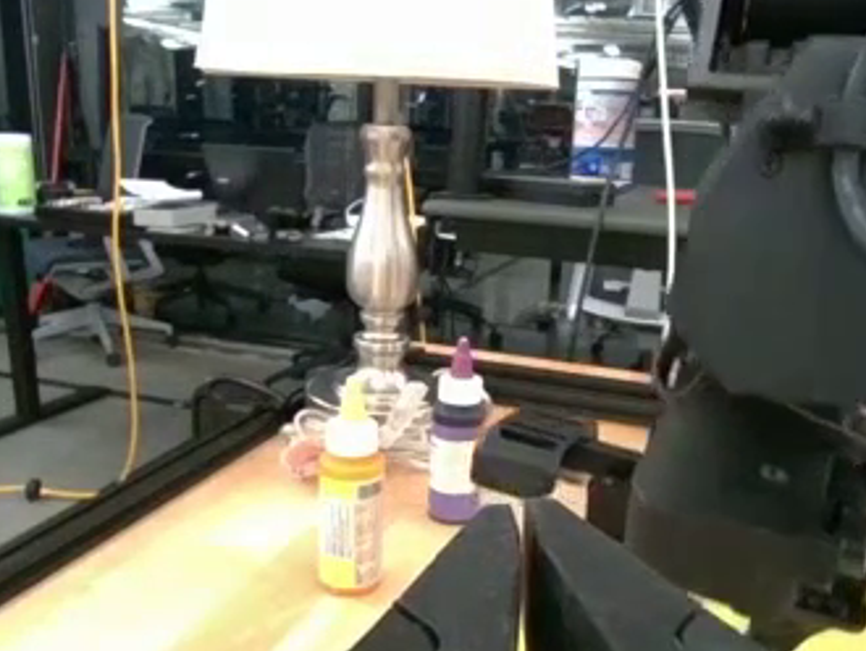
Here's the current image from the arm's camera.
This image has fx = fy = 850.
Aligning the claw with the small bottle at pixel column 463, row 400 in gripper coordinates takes 0.1 cm to the right and 12.9 cm down.
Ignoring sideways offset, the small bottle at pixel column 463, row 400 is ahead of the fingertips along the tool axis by 40.7 cm.
